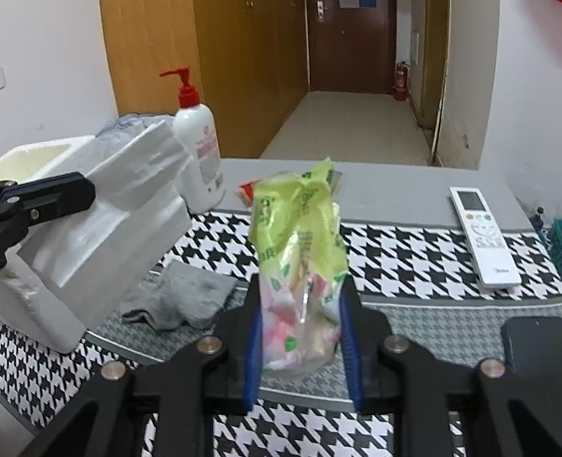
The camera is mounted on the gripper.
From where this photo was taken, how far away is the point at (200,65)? 134.4 centimetres.
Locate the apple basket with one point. Can't see any apple basket.
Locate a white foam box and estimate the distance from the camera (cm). (37,315), 22.8 centimetres
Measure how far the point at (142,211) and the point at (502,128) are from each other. 135.7 centimetres.
